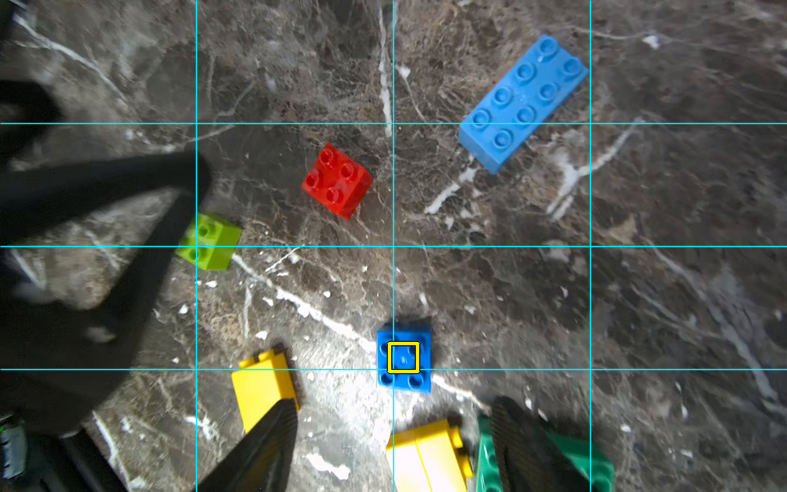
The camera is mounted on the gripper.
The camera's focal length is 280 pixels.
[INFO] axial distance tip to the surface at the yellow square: 0.055 m
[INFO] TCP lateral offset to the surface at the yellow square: right 0.007 m
